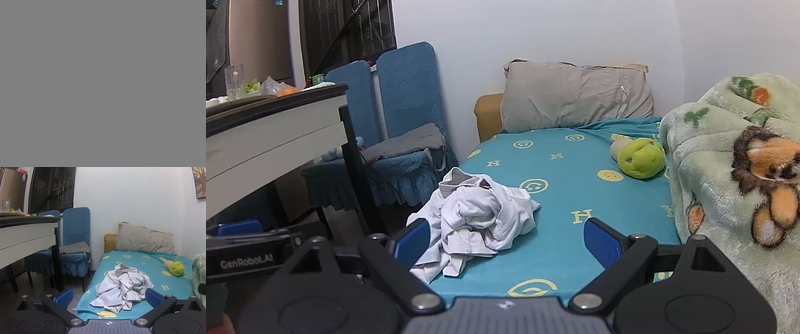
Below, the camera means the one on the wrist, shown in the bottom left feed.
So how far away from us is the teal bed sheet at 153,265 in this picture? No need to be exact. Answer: 0.84m.
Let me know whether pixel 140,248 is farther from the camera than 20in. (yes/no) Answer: Yes.
